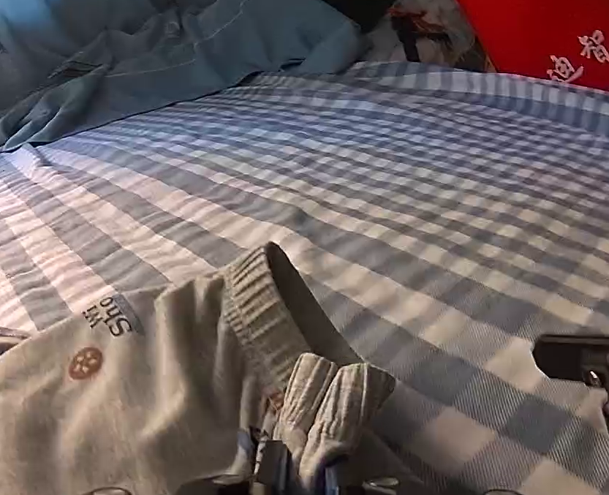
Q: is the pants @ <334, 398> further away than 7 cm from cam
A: yes
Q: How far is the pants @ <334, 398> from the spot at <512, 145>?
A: 48.0 cm
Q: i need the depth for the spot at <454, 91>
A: 75.5 cm
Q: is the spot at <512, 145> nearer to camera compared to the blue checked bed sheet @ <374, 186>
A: no
